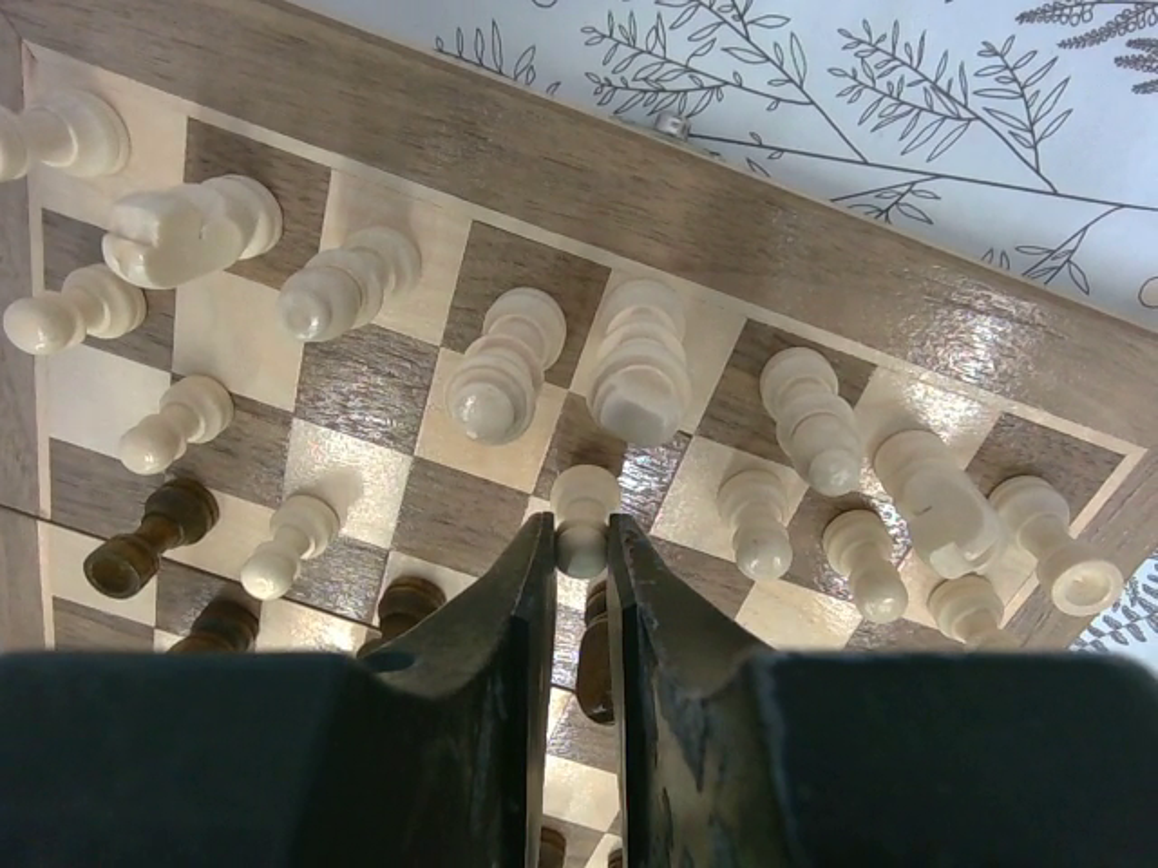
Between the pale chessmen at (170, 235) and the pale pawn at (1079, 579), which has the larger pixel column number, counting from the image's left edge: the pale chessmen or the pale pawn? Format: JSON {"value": "the pale pawn"}
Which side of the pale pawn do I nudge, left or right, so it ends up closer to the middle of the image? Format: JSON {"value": "right"}
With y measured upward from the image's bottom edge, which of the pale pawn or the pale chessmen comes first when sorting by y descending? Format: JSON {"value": "the pale chessmen"}
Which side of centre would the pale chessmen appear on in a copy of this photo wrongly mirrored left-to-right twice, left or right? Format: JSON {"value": "left"}
